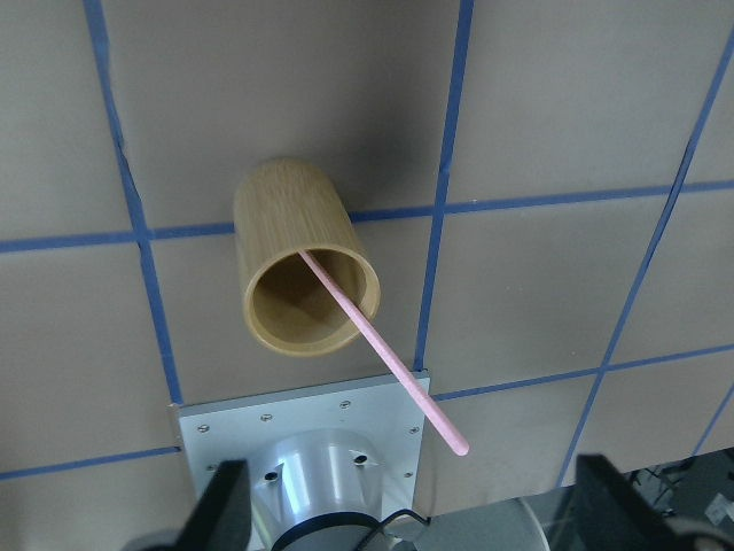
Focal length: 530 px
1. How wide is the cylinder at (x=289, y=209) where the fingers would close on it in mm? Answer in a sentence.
A grasp on the cylinder at (x=289, y=209) requires a jaw opening of about 75 millimeters.
